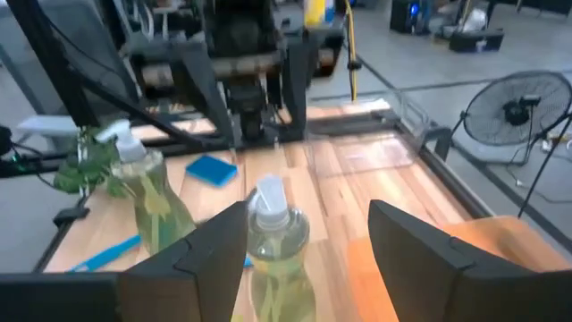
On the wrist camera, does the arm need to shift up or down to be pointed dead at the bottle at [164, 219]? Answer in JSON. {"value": "down"}
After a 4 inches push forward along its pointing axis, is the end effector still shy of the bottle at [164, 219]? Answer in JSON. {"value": true}
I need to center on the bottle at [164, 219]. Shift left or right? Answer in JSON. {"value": "left"}
